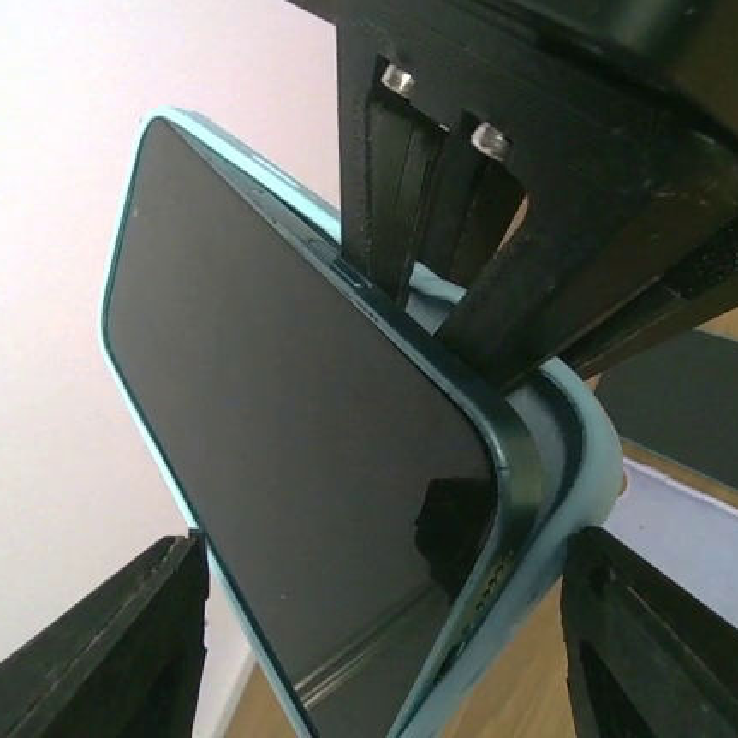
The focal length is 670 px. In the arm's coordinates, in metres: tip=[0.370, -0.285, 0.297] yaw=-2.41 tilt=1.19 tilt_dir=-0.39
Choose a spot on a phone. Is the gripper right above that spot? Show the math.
Phone: at (291, 430)
Spot straight below the gripper: (403, 579)
Offset right in the image ≈ -0.019 m
Offset up in the image ≈ 0.028 m
Image right, in the arm's axes = (cos(yaw), sin(yaw)) = (cos(-2.41), sin(-2.41)) = (-0.744, -0.668)
Image up, in the arm's axes = (-sin(yaw), cos(yaw)) = (0.668, -0.744)
Move = offset right * image right + offset up * image up = -0.019 * (-0.744, -0.668) + 0.028 * (0.668, -0.744) = (0.033, -0.008) m
Goal = tip + move = (0.370, -0.285) + (0.033, -0.008) = (0.403, -0.293) m
Distance to move = sqrt(0.033^2 + (-0.008)^2) = 0.034 m
Lined up (within 0.02 m)? 0.034 >= 0.02, so no
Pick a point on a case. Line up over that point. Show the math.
Case: at (589, 473)
Spot straight below the gripper: (403, 579)
Offset right in the image ≈ 0.029 m
Offset up in the image ≈ 0.010 m
Image right, in the arm's axes = (cos(yaw), sin(yaw)) = (cos(-2.41), sin(-2.41)) = (-0.744, -0.668)
Image up, in the arm's axes = (-sin(yaw), cos(yaw)) = (0.668, -0.744)
Move = offset right * image right + offset up * image up = 0.029 * (-0.744, -0.668) + 0.010 * (0.668, -0.744) = (-0.015, -0.027) m
Goal = tip + move = (0.370, -0.285) + (-0.015, -0.027) = (0.355, -0.312) m
Distance to move = sqrt((-0.015)^2 + (-0.027)^2) = 0.031 m
Lined up before moving (within 0.02 m)? 0.031 >= 0.02, so no
